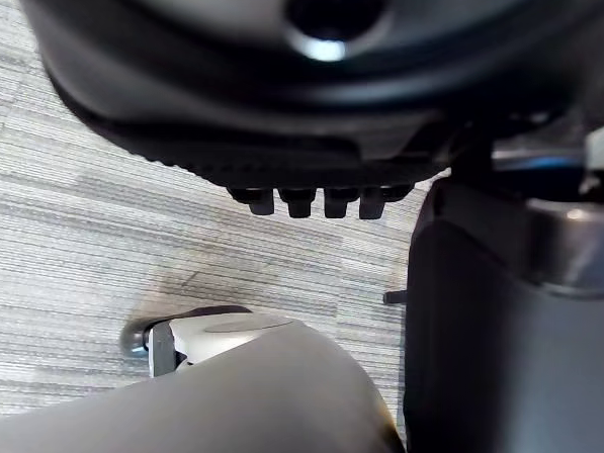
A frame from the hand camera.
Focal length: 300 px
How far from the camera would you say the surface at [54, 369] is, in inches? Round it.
15
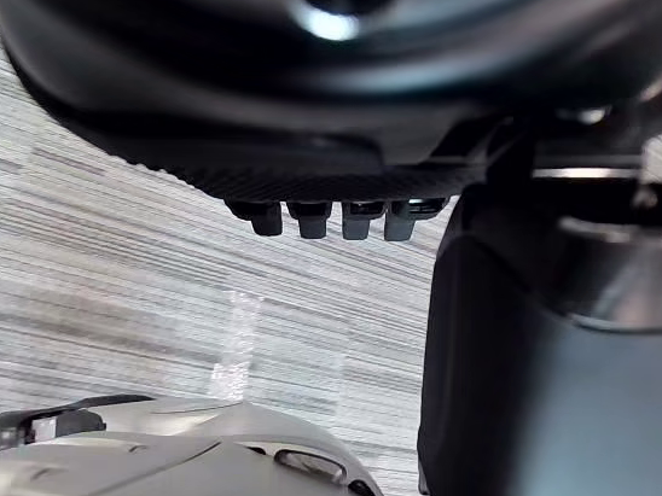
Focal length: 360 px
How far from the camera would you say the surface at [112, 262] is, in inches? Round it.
20
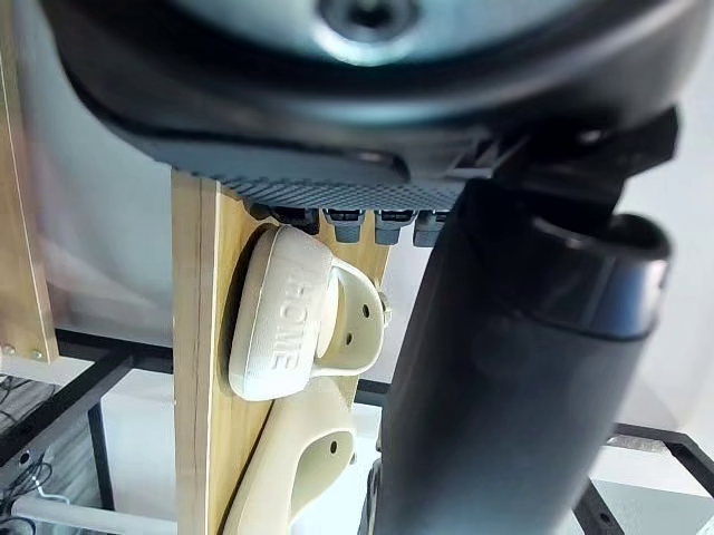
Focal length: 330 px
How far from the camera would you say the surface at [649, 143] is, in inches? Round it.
2
